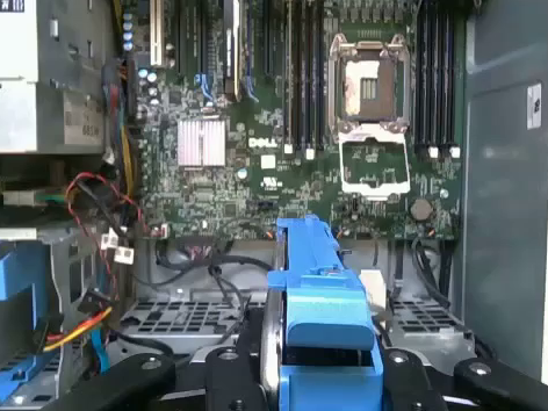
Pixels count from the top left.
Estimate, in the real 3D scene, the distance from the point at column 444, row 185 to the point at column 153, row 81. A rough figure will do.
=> 29cm
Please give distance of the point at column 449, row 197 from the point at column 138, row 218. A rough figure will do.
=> Just about 30cm.
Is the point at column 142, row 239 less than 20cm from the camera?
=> No
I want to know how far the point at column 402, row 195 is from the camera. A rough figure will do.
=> 44cm or so.
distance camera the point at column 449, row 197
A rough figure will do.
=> I'd say 44cm.
